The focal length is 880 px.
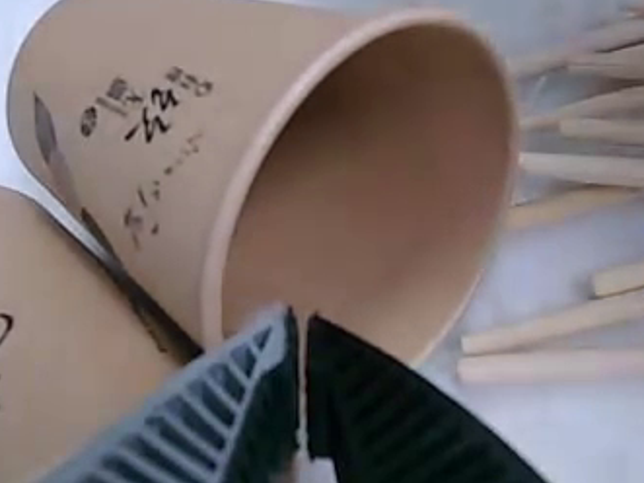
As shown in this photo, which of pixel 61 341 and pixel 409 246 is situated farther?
pixel 409 246

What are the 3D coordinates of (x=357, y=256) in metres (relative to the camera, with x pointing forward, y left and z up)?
(0.189, -0.008, -0.003)

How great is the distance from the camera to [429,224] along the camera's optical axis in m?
0.182

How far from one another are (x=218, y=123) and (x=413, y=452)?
0.052 meters

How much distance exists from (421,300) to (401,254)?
0.035ft

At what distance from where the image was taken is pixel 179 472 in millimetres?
99

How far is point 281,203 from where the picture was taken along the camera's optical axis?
7.50 inches

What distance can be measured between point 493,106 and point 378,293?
0.047 meters

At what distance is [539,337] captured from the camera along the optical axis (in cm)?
17.8

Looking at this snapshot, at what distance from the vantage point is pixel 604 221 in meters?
0.182

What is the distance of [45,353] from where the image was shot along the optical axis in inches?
5.59

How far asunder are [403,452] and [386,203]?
90 mm

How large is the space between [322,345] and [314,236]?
6.5 centimetres

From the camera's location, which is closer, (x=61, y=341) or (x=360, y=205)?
(x=61, y=341)

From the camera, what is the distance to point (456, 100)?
166 millimetres

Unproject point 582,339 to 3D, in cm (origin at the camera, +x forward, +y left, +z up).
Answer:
(17.7, -5.2, -2.0)

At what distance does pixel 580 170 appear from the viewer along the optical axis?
18.6 cm

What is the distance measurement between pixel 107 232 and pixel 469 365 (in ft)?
0.258

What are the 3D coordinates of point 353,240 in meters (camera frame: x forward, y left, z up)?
(0.189, -0.007, 0.000)

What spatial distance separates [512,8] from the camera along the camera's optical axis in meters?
0.205
